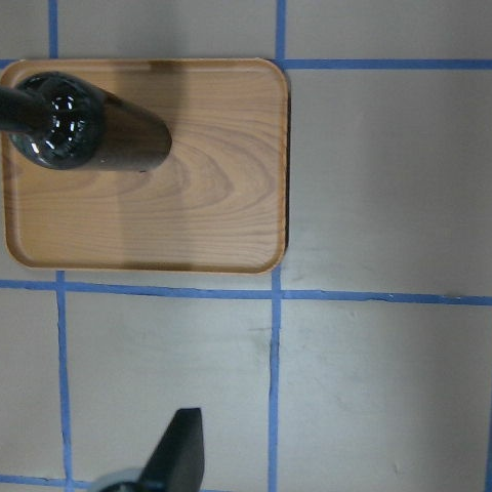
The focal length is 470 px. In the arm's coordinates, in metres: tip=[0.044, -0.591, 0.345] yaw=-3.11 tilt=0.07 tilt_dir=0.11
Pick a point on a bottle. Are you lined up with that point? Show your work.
Bottle: pixel (64, 122)
Where the gripper would land: (343, 264)
Gap right in the picture ≈ -0.198 m
Gap up in the picture ≈ 0.129 m
Picture right, in the arm's axes = (cos(yaw), sin(yaw)) = (cos(-3.11), sin(-3.11)) = (-1.000, -0.032)
Picture up, in the arm's axes = (-sin(yaw), cos(yaw)) = (0.032, -1.000)
Move = gap right × picture right + gap up × picture up = -0.198 × (-1.000, -0.032) + 0.129 × (0.032, -1.000) = (0.202, -0.123) m
Target = tip + move = (0.044, -0.591) + (0.202, -0.123) = (0.246, -0.714) m
Distance to move = √(0.202² + (-0.123)²) = 0.237 m
Lined up (within 0.02 m)? 0.237 ≥ 0.02, so no
